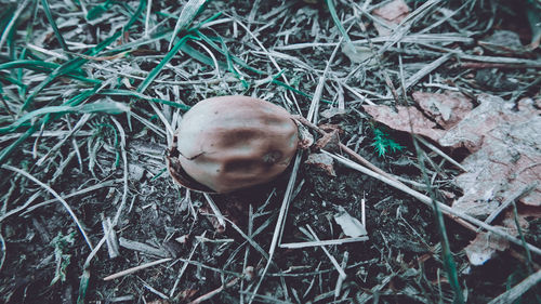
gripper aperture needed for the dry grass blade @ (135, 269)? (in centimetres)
about 0.1 centimetres
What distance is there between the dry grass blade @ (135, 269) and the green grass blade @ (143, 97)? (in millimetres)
about 33 millimetres
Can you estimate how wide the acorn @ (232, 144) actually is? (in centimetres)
about 1.6 centimetres
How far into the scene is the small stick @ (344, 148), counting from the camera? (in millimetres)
about 69 millimetres
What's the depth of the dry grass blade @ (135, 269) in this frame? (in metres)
about 0.062 metres
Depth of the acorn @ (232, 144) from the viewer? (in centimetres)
about 5.8 centimetres
